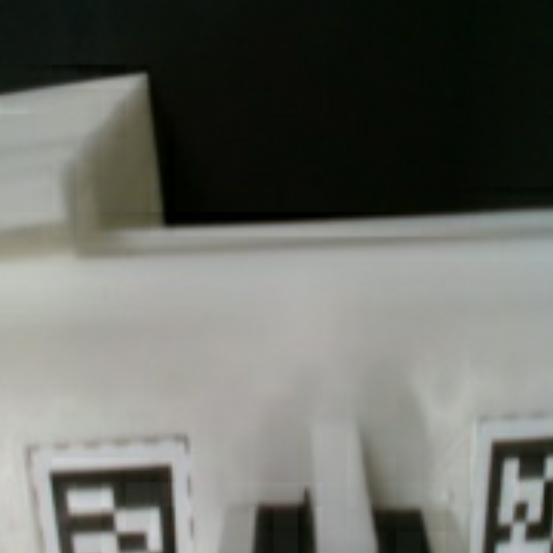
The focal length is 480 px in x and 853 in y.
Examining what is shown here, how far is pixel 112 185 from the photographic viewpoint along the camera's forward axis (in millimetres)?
93

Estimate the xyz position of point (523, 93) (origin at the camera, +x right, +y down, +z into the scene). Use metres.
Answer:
(0.065, -0.027, 0.125)

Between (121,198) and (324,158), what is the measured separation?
5.4 cm

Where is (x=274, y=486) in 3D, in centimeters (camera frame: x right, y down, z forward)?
(0.0, 2.7, 10.9)

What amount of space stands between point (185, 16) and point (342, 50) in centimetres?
3.9

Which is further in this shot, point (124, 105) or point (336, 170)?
point (336, 170)

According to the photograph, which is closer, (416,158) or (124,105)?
(124,105)

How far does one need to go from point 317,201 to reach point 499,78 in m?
0.051

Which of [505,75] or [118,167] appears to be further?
[505,75]

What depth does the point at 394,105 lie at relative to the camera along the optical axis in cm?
12.6

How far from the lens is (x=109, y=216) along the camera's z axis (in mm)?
92

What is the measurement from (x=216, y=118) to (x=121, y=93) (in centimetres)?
2.4

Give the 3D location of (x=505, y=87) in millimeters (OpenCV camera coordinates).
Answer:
(60, -28, 125)

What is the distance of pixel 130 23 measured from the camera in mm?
121

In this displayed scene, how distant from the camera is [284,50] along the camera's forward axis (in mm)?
123

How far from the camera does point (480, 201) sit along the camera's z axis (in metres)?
0.131

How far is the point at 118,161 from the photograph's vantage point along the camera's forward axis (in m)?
0.097

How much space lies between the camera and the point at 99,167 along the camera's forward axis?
0.086 m

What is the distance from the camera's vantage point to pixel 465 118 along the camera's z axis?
126mm

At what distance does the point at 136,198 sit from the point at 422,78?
0.073 meters
